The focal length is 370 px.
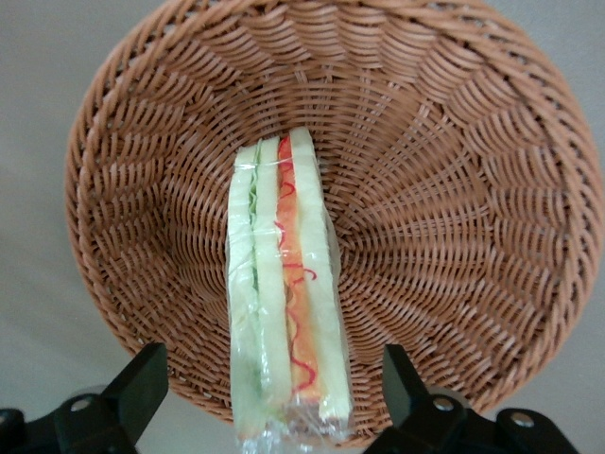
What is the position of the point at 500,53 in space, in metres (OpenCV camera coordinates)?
(0.080, -0.073, 0.149)

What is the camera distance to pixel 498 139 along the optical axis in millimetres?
187

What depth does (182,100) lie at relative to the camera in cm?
20.9

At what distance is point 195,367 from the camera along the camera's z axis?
271 mm

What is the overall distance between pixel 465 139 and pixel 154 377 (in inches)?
7.57

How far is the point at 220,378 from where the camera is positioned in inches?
10.85

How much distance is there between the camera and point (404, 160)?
217mm

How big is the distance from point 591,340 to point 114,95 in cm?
34.0

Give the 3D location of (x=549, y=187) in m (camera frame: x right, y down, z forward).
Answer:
(0.120, -0.022, 0.178)

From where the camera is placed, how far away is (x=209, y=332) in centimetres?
28.2

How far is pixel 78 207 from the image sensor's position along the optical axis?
0.21 metres

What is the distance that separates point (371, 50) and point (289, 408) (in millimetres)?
169

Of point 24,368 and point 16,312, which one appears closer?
point 16,312

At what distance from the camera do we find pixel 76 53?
0.766 feet

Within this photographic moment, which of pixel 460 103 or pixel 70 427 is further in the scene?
pixel 460 103

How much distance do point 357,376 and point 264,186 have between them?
17.0cm

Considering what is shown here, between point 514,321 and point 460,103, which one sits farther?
point 514,321
